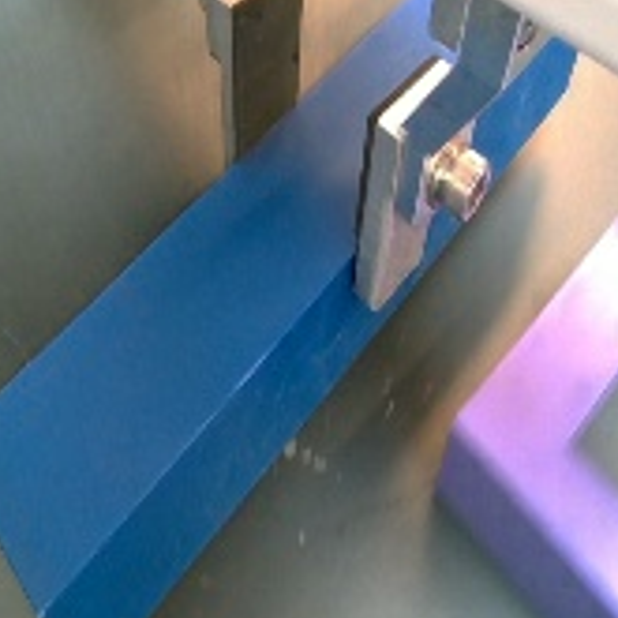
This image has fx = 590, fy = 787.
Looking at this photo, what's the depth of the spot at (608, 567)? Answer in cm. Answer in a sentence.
The spot at (608, 567) has a depth from the camera of 12.3 centimetres.

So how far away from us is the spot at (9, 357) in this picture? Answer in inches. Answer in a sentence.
The estimated depth of the spot at (9, 357) from the camera is 6.5 inches.

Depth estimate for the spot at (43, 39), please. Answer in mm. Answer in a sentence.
The depth of the spot at (43, 39) is 167 millimetres.

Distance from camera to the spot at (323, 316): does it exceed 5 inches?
yes

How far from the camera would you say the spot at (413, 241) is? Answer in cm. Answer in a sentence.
The spot at (413, 241) sits 14.7 centimetres from the camera.

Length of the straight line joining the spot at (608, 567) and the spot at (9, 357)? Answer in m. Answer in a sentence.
As the crow flies, the spot at (608, 567) to the spot at (9, 357) is 0.156 metres.

